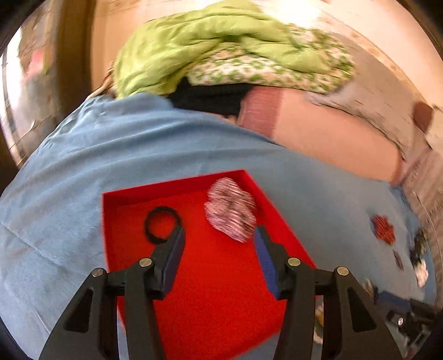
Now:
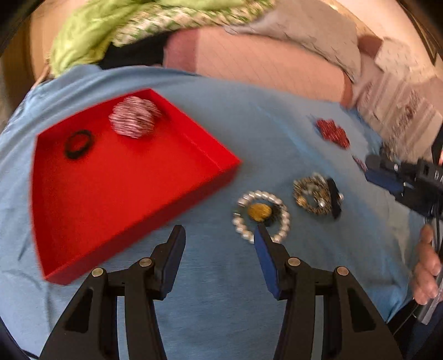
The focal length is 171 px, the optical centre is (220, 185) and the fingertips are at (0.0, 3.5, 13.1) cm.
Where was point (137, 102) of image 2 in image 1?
[236, 191]
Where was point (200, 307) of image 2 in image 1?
out of view
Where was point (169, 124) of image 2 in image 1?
[263, 222]
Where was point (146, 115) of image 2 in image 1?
[250, 219]
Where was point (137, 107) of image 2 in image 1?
[238, 202]
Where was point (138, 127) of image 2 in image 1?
[241, 233]
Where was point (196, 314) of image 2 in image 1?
out of view
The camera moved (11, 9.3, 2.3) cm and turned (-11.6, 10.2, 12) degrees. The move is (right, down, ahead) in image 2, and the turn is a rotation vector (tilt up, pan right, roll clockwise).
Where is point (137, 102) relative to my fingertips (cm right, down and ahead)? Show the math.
Match in image 1: (236, 191)
Lens distortion: too large to triangulate
Depth by eye ≈ 23.0 cm
Right of the camera ≈ -13.4 cm
Down from the camera ≈ -13.5 cm
Offset = (right, down, depth) - fingertips = (-13.4, -13.5, 23.0) - (0.0, 3.5, 13.1) = (-13.4, -17.0, 9.9) cm
Is that point where the fingertips would close? no
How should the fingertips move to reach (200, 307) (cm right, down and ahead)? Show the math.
Match in image 1: out of view, so can't triangulate
Depth by eye ≈ 11.9 cm
Right of the camera ≈ -1.7 cm
Down from the camera ≈ 10.6 cm
Offset = (right, down, depth) - fingertips = (-1.7, 10.6, 11.9) - (0.0, 3.5, 13.1) = (-1.7, 7.1, -1.2) cm
Is that point where the fingertips would close? no
